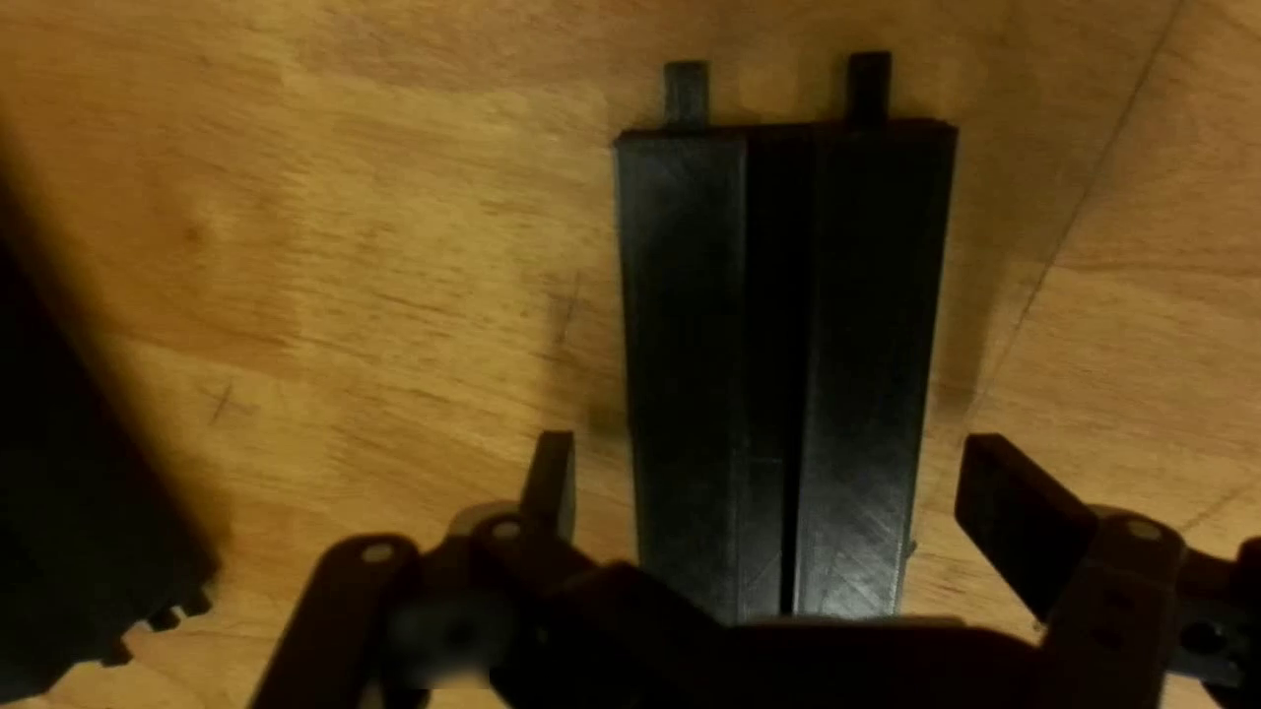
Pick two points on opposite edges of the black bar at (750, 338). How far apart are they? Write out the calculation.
True span ≈ 6.4 cm
Edges: (625, 343), (935, 333)
Apparent span = √((935 - 625)² + (343 - 333)²) = 310 px
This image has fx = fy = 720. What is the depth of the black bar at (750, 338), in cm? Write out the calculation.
Depth = focal length · true span / apparent span = 720 · 6.4 / 310 = 14.9 cm
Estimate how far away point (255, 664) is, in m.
0.23
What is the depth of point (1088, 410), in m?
0.17
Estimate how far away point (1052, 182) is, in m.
0.15
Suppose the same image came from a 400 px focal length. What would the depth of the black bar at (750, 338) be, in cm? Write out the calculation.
Depth = focal length · true span / apparent span = 400 · 6.4 / 310 = 8.3 cm
